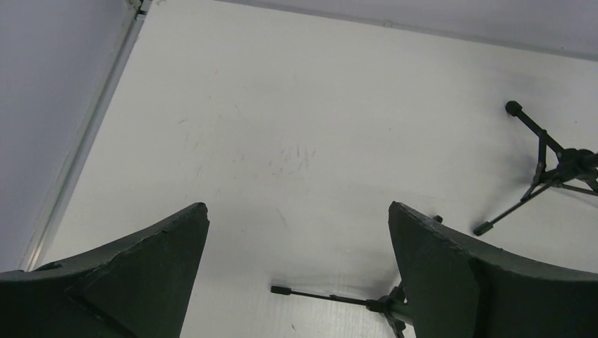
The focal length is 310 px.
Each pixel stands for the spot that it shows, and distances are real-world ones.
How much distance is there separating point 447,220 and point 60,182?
51.0 centimetres

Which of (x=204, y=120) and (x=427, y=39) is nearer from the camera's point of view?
(x=204, y=120)

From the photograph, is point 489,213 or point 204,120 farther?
point 204,120

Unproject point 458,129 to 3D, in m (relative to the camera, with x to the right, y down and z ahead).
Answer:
(0.212, -0.060, 0.409)

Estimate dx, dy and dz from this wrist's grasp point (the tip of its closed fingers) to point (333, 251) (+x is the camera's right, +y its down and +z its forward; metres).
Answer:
(0.038, 0.075, 0.211)

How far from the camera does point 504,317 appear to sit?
2.52 inches

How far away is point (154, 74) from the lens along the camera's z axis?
0.443m

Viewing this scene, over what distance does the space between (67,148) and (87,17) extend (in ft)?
0.607

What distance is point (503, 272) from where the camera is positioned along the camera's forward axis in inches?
2.58

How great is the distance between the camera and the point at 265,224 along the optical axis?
0.372 m

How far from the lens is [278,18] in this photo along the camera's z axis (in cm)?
47.2

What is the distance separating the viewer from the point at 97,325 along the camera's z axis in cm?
6.6

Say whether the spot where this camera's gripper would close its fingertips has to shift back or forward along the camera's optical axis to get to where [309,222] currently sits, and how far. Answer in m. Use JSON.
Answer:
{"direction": "forward", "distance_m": 0.223}

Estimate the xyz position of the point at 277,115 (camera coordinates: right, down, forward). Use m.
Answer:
(-0.036, -0.080, 0.418)

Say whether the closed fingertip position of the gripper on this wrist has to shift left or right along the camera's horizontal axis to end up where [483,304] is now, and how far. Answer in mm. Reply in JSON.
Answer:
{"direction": "right", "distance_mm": 45}

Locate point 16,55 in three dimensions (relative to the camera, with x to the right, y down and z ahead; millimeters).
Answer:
(-316, -130, 323)

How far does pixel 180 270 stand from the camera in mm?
111

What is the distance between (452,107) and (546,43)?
208mm

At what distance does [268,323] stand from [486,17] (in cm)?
52.0

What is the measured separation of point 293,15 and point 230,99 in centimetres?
17.6

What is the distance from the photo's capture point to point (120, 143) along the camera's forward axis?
0.409 m

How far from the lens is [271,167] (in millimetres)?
395

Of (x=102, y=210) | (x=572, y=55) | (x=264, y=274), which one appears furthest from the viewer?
(x=572, y=55)

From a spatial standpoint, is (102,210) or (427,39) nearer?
(102,210)

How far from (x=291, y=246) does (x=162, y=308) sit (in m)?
0.272

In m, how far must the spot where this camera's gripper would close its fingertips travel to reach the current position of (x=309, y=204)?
0.230

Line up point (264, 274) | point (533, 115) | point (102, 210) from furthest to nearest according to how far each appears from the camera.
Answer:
1. point (533, 115)
2. point (102, 210)
3. point (264, 274)
